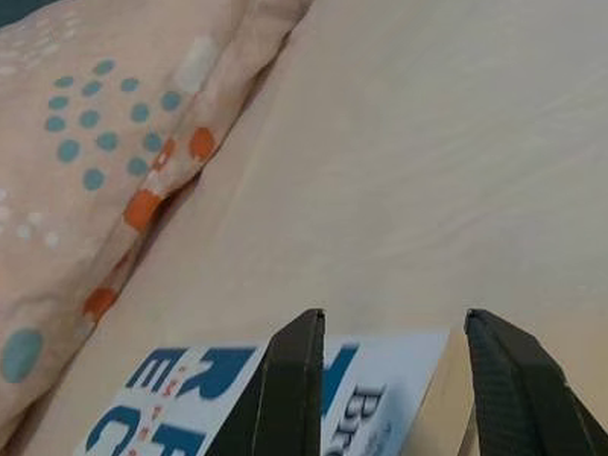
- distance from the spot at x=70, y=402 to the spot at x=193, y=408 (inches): 5.4
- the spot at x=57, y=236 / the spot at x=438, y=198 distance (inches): 10.3
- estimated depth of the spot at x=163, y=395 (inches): 10.7
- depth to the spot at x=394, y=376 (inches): 7.1
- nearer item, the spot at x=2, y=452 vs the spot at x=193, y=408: spot at x=193, y=408
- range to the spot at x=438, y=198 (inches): 9.0
